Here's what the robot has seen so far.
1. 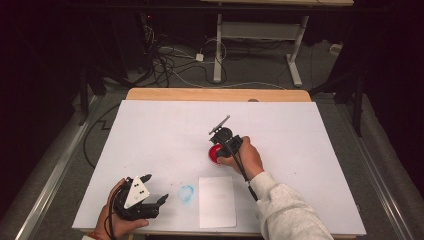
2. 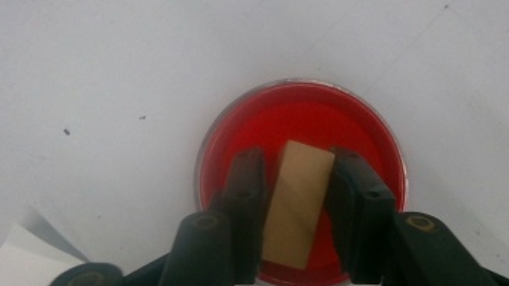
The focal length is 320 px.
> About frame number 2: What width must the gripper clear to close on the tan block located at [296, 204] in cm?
Approximately 1.5 cm
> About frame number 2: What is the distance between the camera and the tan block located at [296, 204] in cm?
Approximately 9.2 cm
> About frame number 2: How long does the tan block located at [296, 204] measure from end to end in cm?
Approximately 3.6 cm
